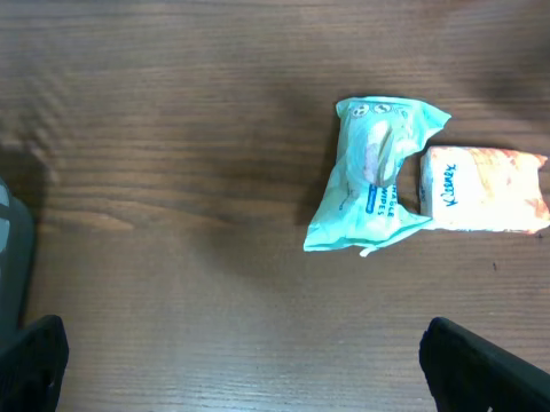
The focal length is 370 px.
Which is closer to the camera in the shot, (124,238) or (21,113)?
(124,238)

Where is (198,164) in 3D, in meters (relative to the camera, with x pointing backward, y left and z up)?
(-0.285, 0.060, 0.032)

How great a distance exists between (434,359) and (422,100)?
248 millimetres

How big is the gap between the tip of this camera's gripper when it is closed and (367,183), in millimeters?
163

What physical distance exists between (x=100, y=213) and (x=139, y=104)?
95 mm

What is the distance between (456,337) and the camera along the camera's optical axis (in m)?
0.09

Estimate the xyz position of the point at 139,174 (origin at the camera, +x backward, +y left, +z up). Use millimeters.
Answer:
(-283, 107, 25)

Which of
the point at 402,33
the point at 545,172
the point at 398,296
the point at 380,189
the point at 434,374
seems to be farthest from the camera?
the point at 402,33

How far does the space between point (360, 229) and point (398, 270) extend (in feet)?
0.18

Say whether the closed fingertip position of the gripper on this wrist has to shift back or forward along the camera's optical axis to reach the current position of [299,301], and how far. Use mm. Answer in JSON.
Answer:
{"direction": "forward", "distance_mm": 166}

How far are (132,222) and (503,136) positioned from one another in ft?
0.94

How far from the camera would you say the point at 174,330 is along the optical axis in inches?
10.02

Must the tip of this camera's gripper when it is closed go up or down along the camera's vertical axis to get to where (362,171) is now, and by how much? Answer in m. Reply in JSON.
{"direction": "up", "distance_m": 0.056}

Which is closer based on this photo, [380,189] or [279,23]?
[380,189]

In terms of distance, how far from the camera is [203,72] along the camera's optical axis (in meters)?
0.31

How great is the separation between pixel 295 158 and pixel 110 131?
0.496 ft

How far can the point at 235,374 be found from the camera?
24.8cm

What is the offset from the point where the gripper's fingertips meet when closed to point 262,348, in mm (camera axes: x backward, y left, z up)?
(-158, -1, -63)

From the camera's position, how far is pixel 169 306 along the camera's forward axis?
25.9 cm

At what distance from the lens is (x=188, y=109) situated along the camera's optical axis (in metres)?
0.30

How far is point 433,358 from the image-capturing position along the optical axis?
95 millimetres

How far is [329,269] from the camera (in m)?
0.27

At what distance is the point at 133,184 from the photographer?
11.06 inches

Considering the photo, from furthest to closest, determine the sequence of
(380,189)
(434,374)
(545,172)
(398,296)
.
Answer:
(545,172)
(398,296)
(380,189)
(434,374)

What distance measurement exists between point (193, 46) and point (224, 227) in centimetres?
16.0

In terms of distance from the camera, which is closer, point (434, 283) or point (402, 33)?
point (434, 283)

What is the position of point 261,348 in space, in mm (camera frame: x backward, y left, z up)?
(-252, 9, -97)
